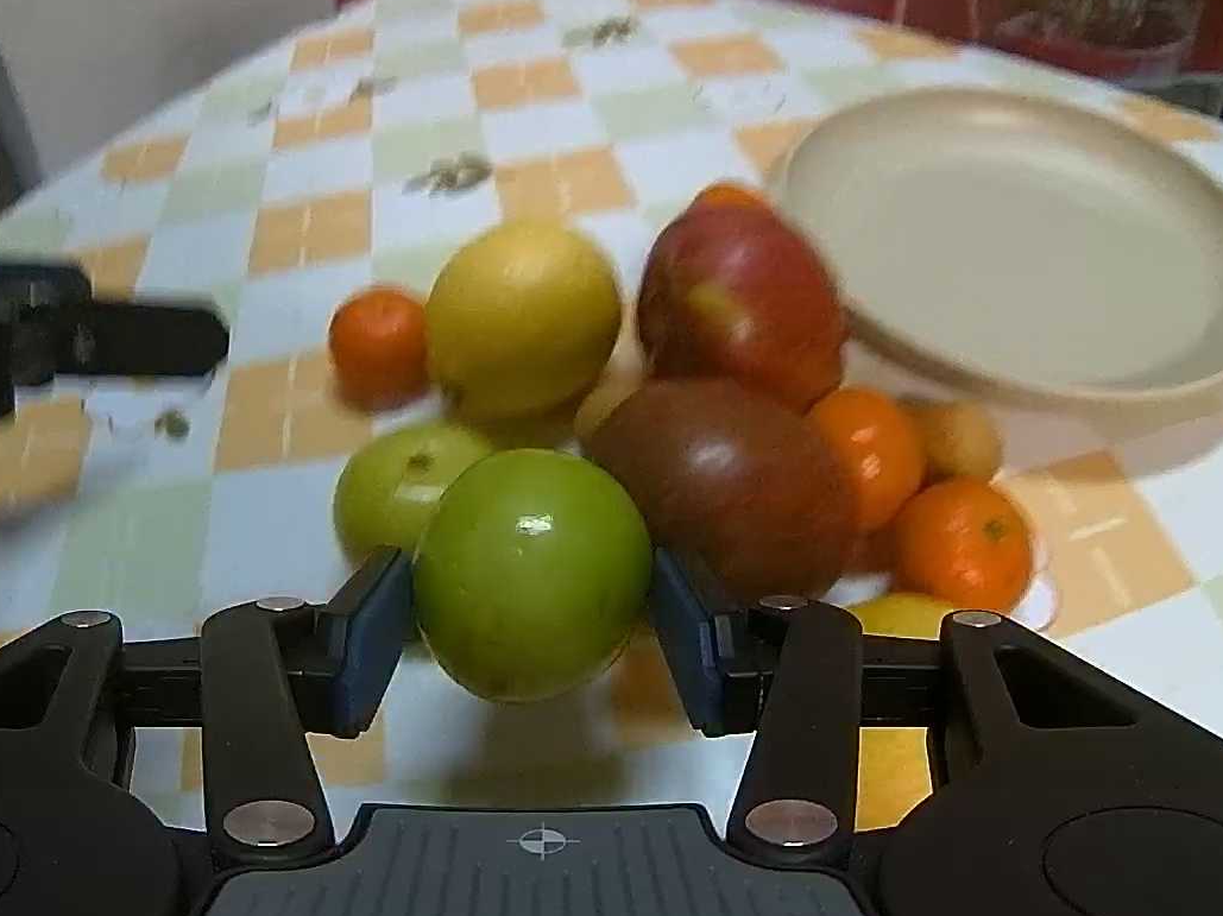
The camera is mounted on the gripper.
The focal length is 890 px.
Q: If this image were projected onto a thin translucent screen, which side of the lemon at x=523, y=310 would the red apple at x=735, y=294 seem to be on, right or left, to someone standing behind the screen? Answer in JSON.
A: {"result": "left"}
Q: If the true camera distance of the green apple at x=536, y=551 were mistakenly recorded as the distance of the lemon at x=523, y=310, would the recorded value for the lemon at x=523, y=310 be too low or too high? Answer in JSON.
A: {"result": "too low"}
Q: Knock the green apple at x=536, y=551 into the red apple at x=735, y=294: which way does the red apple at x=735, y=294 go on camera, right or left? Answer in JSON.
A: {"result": "right"}
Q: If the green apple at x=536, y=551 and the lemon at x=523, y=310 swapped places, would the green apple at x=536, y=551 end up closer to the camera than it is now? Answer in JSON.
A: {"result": "no"}
